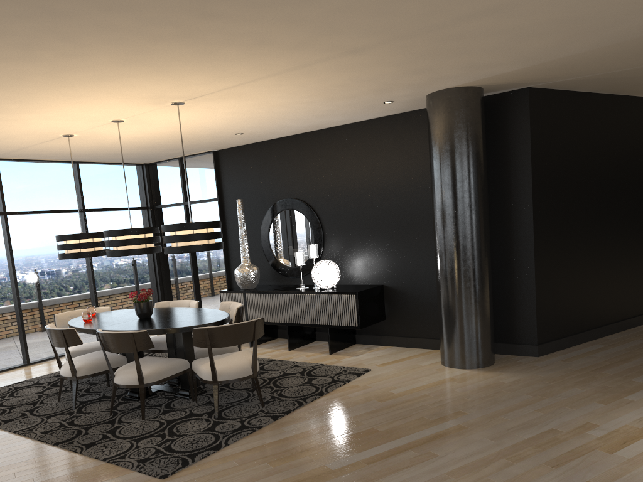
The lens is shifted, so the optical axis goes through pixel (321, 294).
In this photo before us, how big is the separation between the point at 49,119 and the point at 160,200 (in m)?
3.76

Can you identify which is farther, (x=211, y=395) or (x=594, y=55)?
(x=211, y=395)

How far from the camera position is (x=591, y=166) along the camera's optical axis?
6.10 meters

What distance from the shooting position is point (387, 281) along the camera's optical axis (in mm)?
6723

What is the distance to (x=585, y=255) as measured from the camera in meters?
6.14

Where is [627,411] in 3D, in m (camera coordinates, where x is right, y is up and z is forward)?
(2.29, -0.88, 4.15)

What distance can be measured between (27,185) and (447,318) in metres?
5.81

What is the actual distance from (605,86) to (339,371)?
4.06 metres

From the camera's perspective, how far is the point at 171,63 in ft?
12.3

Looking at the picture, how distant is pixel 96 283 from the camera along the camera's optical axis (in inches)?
326

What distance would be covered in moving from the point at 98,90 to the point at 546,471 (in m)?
4.17

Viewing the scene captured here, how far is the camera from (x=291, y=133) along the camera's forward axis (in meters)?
7.09

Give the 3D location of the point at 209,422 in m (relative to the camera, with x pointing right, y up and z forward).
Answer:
(-0.93, -1.07, 4.60)

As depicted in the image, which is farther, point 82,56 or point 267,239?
point 267,239

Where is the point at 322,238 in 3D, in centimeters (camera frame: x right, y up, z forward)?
(1, 72, 715)

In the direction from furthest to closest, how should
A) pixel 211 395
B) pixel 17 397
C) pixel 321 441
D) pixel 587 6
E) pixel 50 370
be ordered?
pixel 50 370, pixel 17 397, pixel 211 395, pixel 321 441, pixel 587 6

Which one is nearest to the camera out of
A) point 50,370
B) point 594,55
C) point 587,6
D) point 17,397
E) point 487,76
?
point 587,6

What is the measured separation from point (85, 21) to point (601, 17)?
3.13 m

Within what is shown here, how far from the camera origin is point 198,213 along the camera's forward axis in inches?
332

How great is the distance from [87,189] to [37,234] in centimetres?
103

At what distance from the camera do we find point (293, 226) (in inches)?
292

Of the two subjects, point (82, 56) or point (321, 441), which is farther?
point (321, 441)

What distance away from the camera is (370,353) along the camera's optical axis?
258 inches
